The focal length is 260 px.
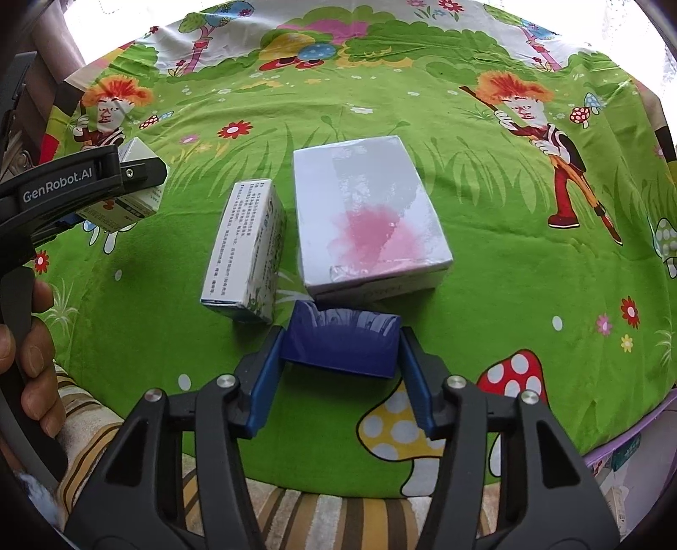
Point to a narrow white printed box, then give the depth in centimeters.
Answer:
[246, 250], 11.5 centimeters

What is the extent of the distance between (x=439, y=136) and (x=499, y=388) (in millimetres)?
198

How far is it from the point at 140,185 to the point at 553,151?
14.26 inches

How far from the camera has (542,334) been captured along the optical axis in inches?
4.66

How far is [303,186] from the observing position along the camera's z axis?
0.418 ft

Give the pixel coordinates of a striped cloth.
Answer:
[317,516]

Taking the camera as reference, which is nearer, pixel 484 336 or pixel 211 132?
pixel 484 336

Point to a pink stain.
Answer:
(368,216)

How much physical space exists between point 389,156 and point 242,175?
4.58 inches

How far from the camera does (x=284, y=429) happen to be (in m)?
0.108

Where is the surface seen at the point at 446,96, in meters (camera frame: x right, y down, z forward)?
(0.117, -0.188, 0.233)

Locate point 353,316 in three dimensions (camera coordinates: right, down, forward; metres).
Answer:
(0.005, 0.022, 0.108)

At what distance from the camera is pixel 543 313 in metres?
0.124

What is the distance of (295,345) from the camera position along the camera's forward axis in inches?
3.98

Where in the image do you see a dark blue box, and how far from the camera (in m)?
(343,343), 0.101 m

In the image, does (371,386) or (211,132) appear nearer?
(371,386)

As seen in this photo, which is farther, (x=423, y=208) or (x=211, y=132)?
(x=211, y=132)

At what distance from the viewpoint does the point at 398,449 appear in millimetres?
100

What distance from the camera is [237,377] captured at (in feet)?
0.239

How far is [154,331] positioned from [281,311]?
0.091 meters

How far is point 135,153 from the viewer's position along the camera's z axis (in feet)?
0.365
